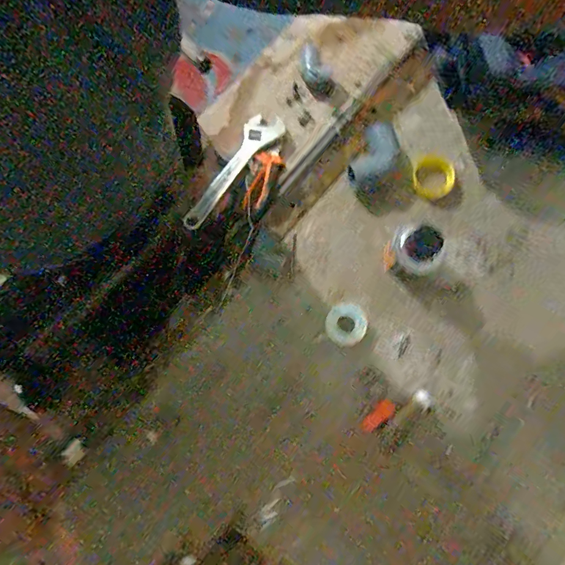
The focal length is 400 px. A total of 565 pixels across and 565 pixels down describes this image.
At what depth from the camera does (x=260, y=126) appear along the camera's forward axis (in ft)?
2.181

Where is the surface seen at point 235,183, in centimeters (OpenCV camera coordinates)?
(-7.3, -15.4, 62.8)

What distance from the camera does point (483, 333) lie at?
542mm

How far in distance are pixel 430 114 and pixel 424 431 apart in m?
0.499

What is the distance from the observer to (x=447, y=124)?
0.666 meters

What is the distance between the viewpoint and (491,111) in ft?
1.784

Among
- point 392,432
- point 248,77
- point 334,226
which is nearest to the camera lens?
point 392,432

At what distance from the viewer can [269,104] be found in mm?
678

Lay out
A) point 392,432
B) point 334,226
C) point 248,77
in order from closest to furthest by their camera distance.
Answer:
point 392,432 → point 334,226 → point 248,77

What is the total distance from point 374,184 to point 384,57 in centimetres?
25.5

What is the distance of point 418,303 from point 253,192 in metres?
0.295

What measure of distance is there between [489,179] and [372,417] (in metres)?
0.414

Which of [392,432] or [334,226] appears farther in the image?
[334,226]

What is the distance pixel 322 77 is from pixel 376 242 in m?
0.324

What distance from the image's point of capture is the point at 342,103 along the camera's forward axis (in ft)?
2.237

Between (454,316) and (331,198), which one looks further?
(331,198)

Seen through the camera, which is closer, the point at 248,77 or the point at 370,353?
the point at 370,353

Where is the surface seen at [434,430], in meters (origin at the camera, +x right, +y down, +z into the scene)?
(0.197, 0.192, 0.524)

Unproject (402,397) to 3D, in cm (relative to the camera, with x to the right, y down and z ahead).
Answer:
(15.6, 15.0, 52.7)

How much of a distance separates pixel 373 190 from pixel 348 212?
0.159ft

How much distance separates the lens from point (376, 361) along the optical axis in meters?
0.542

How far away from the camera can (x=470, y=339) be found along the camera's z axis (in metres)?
0.535

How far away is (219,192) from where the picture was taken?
61.4cm
